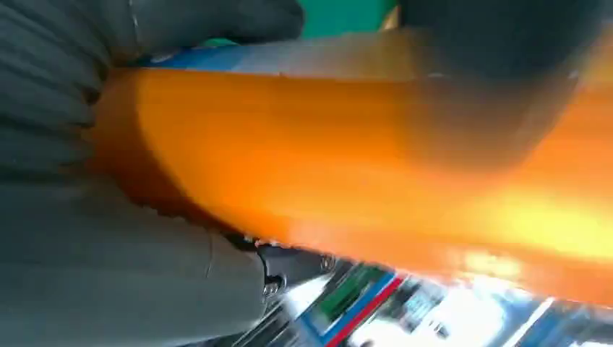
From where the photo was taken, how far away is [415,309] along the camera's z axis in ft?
10.710

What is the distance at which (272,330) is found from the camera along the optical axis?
85.3cm

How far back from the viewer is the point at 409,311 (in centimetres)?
325.5

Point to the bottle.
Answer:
(347, 165)
